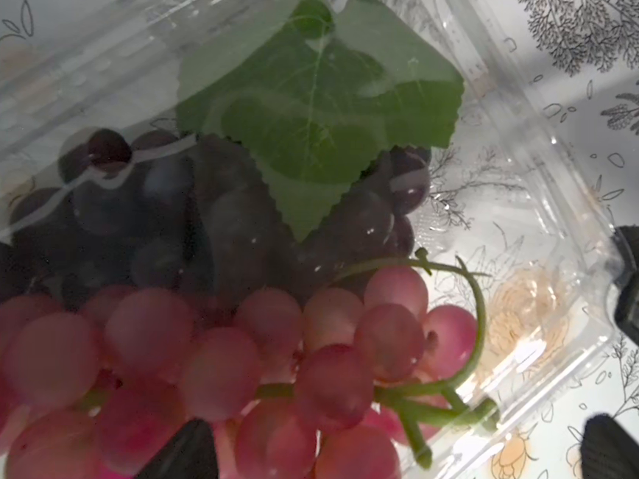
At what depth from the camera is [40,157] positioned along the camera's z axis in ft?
0.56

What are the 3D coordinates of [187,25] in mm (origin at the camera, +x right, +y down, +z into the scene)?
(-43, -68, 167)

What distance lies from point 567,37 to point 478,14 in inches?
1.62

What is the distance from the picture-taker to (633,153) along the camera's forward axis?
0.653 ft

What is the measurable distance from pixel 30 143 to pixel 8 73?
2.1cm

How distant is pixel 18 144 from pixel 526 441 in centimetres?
21.7

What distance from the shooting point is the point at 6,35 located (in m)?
0.16

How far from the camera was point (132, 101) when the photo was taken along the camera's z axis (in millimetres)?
169

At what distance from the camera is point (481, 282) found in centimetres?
19.8

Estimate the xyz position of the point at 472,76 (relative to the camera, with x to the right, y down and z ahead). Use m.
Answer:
(0.060, -0.060, 0.182)

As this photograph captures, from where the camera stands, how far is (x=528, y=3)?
0.592 feet

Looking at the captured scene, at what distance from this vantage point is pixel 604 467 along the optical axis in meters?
0.08

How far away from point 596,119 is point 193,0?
0.543 feet

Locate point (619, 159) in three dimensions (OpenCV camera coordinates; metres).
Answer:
(0.132, -0.032, 0.199)

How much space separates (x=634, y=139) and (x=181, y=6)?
0.19 metres

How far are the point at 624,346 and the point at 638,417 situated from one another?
0.03m

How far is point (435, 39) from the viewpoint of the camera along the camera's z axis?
178 millimetres

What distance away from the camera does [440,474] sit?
21.0cm
